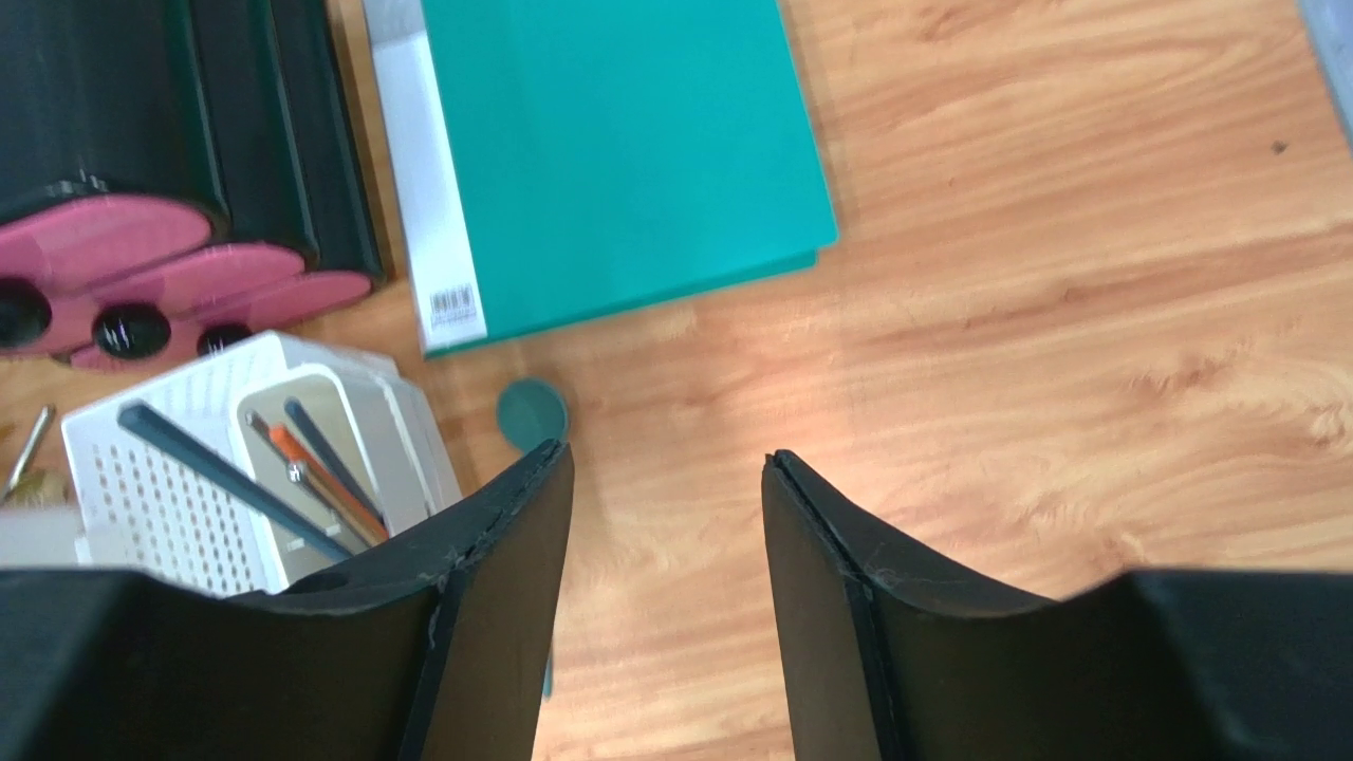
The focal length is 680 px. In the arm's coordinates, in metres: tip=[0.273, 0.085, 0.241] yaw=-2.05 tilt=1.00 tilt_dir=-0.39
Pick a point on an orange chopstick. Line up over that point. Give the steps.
Orange chopstick: pixel (359, 514)
Spot straight below the gripper: (732, 453)
Error right in the picture ≈ -0.120 m
Error up in the picture ≈ -0.019 m
Picture right, in the arm's axes = (cos(yaw), sin(yaw)) = (cos(-2.05), sin(-2.05)) = (-0.461, -0.887)
Picture up, in the arm's axes = (-sin(yaw), cos(yaw)) = (0.887, -0.461)
Move = error right × picture right + error up × picture up = -0.120 × (-0.461, -0.887) + (-0.019) × (0.887, -0.461) = (0.038, 0.115) m
Target = tip + move = (0.273, 0.085) + (0.038, 0.115) = (0.311, 0.200) m
Distance to move = √(0.038² + 0.115²) = 0.121 m
Already lined up (within 0.02 m)? 0.121 ≥ 0.02, so no
